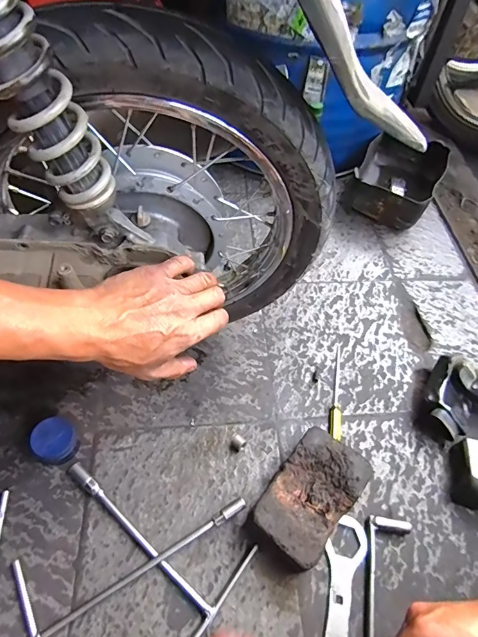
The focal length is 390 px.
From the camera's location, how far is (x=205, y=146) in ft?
1.42

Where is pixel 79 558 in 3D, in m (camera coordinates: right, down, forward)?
(-0.219, 0.331, 0.531)

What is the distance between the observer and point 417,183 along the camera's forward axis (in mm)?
1038

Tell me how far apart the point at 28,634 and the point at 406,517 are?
1.744 feet

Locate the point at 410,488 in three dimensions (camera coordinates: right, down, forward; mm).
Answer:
(269, 267, 605)

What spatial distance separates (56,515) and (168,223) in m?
0.45

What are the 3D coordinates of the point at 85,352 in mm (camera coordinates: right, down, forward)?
(-129, 29, 325)

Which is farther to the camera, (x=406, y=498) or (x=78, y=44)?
(x=406, y=498)

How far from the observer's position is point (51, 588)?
51.1cm

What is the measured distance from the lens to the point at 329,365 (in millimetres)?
720

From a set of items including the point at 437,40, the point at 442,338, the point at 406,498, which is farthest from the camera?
the point at 437,40

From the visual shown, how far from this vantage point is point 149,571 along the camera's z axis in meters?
0.53

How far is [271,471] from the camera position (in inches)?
23.94

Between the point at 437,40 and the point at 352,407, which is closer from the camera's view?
the point at 352,407

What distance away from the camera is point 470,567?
1.809 feet

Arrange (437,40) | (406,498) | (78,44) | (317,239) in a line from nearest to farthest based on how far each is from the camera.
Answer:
1. (78,44)
2. (317,239)
3. (406,498)
4. (437,40)

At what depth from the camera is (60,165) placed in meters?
0.32

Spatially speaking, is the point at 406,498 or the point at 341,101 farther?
the point at 341,101

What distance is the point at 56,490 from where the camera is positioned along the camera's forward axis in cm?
57.9

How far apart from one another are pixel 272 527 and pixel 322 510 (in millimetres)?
86

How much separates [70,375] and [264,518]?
1.318 feet

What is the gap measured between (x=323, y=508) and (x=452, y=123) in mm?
1159

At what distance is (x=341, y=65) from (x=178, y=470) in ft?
1.82
